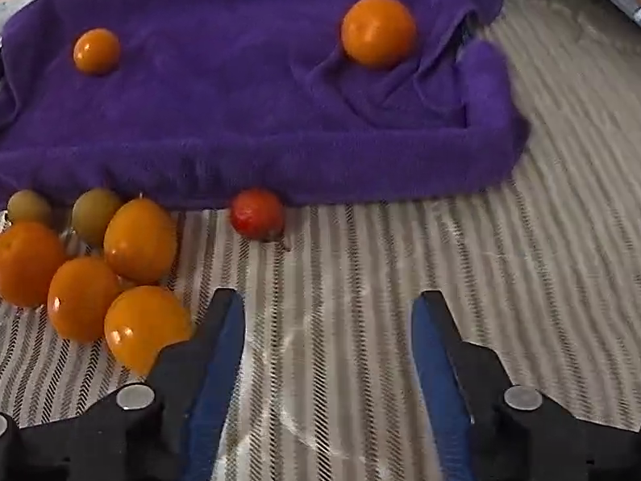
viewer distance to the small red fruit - 20.7 cm
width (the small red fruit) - 2.3 cm
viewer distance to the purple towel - 28.0 cm
